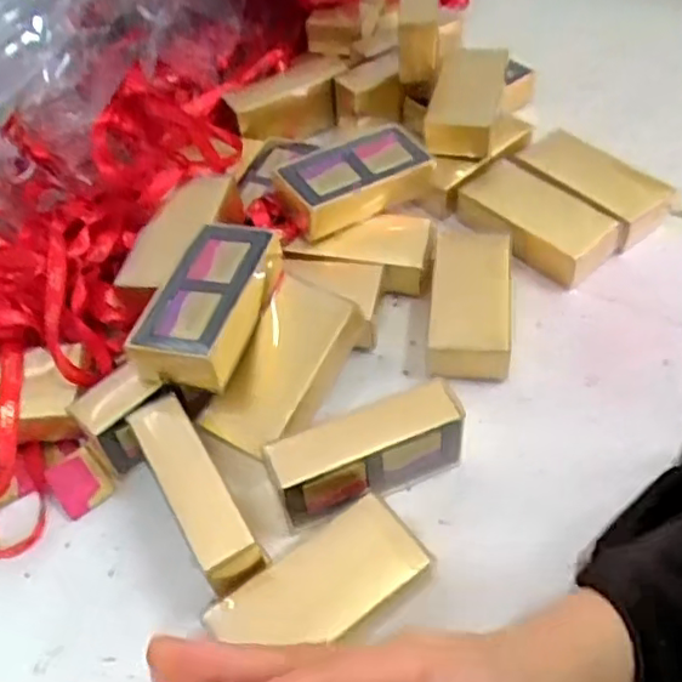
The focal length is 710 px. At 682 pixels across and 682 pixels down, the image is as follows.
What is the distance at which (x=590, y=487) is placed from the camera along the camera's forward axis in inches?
17.29

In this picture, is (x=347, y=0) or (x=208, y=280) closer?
(x=208, y=280)

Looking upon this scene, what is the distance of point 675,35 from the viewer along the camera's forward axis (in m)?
0.845

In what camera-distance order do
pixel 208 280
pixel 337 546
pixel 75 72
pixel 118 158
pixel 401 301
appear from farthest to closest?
1. pixel 75 72
2. pixel 118 158
3. pixel 401 301
4. pixel 208 280
5. pixel 337 546

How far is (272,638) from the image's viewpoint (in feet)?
1.226

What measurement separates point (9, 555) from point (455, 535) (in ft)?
0.897

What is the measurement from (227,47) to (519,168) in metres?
0.342

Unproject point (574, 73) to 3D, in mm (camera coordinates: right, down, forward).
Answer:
(238, -273, 728)

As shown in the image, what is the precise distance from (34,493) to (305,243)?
0.257 metres

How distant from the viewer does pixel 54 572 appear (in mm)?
434

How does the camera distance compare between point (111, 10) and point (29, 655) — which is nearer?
point (29, 655)

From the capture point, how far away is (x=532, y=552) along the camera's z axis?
407mm

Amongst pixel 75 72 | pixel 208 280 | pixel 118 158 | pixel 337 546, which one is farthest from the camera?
pixel 75 72

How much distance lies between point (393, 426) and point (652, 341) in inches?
8.70

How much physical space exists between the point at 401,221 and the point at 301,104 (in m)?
0.192

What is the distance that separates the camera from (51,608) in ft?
1.376

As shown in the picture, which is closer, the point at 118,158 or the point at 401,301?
the point at 401,301

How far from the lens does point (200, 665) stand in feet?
0.746

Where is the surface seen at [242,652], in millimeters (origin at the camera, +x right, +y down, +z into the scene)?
(-33, 103, 236)

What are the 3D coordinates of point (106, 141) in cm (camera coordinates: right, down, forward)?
(-20.4, -17.3, 62.0)

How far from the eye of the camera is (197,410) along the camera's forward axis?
478 millimetres

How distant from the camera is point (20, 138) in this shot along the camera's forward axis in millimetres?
656

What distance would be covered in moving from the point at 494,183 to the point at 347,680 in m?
0.435
